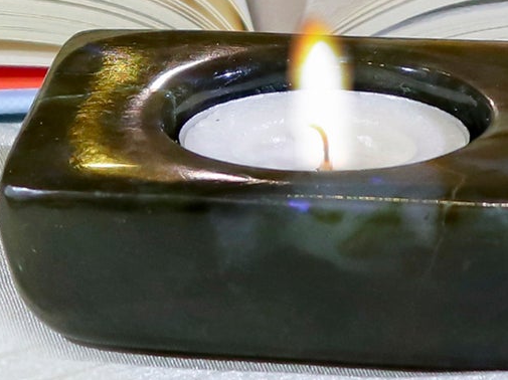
> Give me the depth of the candle flame. (in centimetres) Digits only.
35.2
> Give me the depth of the tea light candle at (323, 122). (in centimetres) Digits only.
34.8
> Give me the depth of the surface at (59, 294). (in centimetres) Digits only.
33.6
> Give me the depth of the dark green stone candle holder at (337, 234). (in centimetres) Digits only.
32.2
> Give me the depth of the surface at (258, 328). (in centimetres) Digits only.
33.4
> Give me the depth of the surface at (153, 245). (in centimetres) Digits only.
32.7
